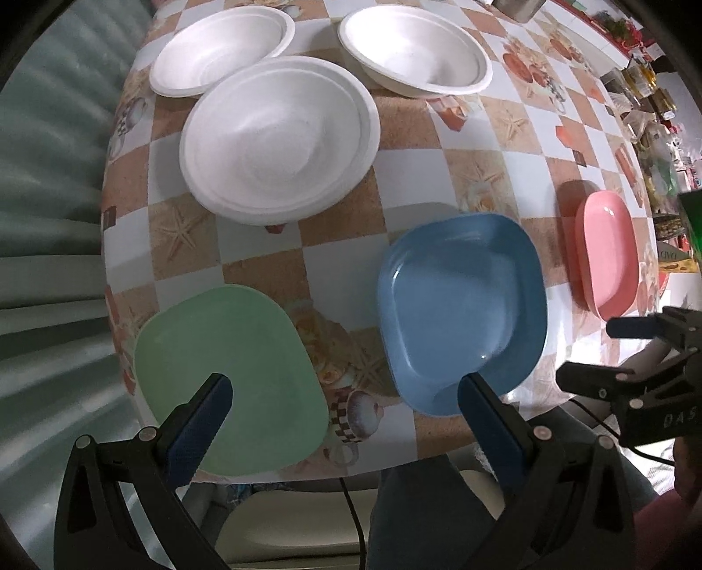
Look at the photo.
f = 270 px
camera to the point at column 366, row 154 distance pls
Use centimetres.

13.5 centimetres

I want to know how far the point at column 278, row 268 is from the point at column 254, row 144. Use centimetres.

8.4 centimetres

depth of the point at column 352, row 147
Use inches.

5.3 inches

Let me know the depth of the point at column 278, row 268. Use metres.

0.168 metres

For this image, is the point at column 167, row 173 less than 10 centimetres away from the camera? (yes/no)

no

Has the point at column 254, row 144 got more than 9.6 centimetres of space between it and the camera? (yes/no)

yes

